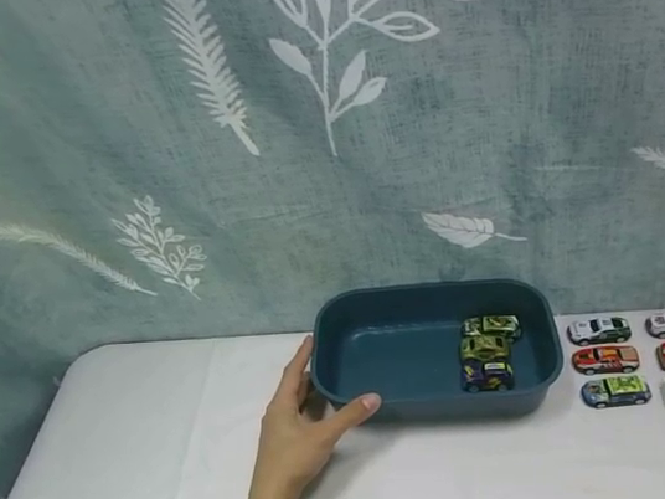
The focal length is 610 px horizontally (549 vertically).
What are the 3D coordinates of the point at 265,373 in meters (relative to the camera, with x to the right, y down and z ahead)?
(-0.074, 0.154, 0.685)

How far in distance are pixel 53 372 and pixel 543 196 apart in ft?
1.935

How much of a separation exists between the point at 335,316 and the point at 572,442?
0.932ft

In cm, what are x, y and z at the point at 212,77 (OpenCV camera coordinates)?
(-8.9, -14.3, 49.9)

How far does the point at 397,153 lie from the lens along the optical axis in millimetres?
523

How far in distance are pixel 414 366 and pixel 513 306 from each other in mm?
132

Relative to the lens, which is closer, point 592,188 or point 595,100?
point 595,100

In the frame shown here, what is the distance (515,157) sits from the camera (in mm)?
536

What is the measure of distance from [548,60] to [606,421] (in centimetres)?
36.9

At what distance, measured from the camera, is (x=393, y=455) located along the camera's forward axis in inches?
22.51

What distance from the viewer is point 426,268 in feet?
2.139

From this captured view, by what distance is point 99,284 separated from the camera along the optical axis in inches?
27.04

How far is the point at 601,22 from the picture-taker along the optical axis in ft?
1.417

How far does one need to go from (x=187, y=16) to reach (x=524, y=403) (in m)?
0.469

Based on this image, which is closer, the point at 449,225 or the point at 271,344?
the point at 449,225

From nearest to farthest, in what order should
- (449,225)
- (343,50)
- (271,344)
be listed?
(343,50)
(449,225)
(271,344)

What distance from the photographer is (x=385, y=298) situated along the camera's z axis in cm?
67.3

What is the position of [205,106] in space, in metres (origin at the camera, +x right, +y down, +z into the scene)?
(-0.098, -0.124, 0.516)

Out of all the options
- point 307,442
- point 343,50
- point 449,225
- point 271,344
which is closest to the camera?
point 343,50

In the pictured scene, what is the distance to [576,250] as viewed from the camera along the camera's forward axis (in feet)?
2.001

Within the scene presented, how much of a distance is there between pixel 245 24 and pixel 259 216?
200 mm

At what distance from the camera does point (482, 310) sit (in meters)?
0.662
